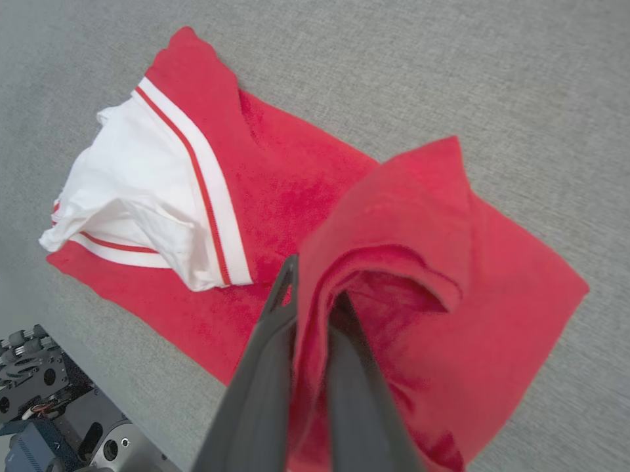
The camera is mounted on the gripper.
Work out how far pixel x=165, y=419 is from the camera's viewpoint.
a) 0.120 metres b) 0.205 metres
b
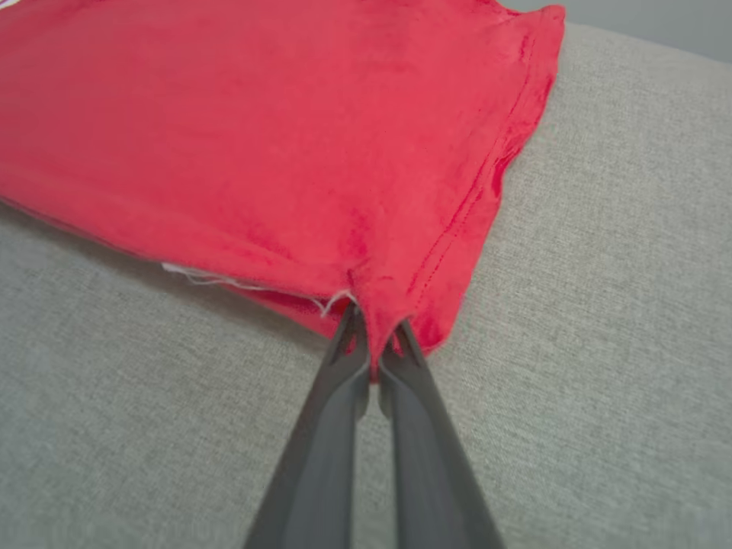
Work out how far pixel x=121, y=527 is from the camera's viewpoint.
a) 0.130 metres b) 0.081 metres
a
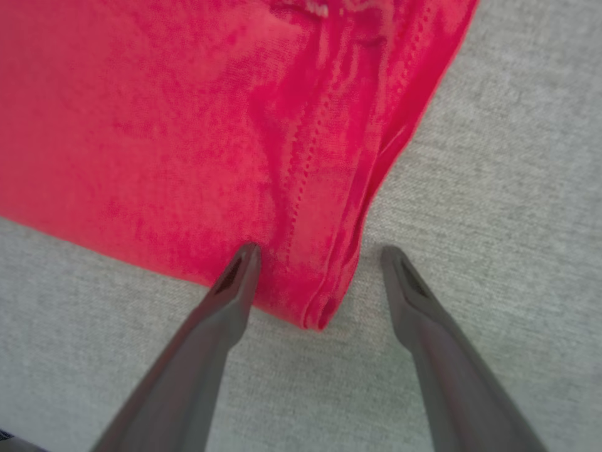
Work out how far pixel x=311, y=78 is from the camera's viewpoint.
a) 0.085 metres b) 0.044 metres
a
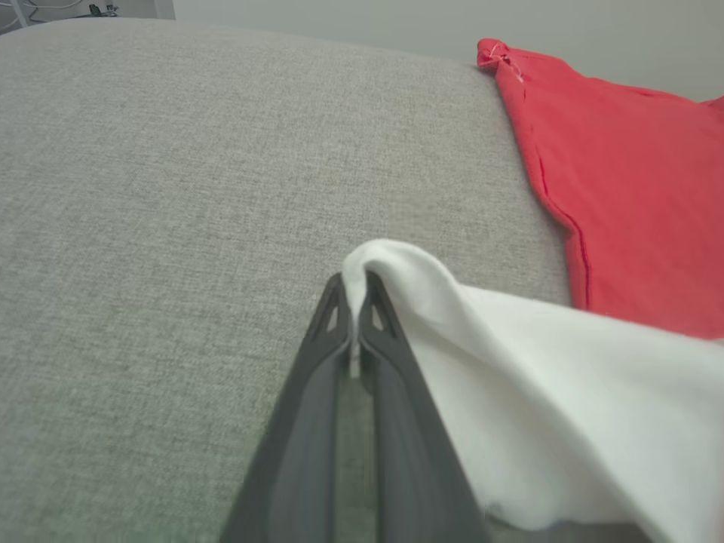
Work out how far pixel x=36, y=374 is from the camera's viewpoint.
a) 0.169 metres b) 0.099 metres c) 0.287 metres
b
